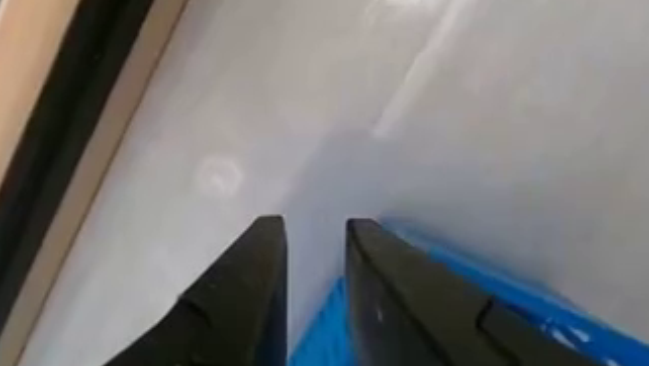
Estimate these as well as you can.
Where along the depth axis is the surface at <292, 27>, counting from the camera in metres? approx. 0.214 m
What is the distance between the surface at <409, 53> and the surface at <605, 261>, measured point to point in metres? approx. 0.122 m
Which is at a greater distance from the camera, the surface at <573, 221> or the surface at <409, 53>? the surface at <573, 221>
